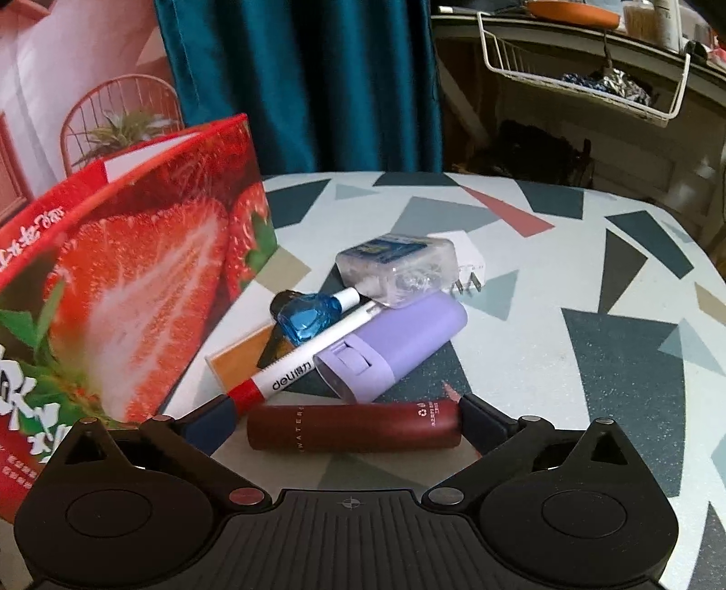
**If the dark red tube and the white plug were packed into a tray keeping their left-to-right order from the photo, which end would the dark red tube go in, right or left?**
left

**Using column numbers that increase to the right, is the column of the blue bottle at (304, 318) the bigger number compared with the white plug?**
no

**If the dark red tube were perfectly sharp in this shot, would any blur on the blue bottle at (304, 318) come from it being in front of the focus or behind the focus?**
behind the focus

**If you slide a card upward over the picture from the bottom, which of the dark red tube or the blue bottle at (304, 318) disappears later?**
the blue bottle

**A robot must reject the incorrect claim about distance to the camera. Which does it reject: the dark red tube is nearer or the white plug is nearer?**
the white plug is nearer

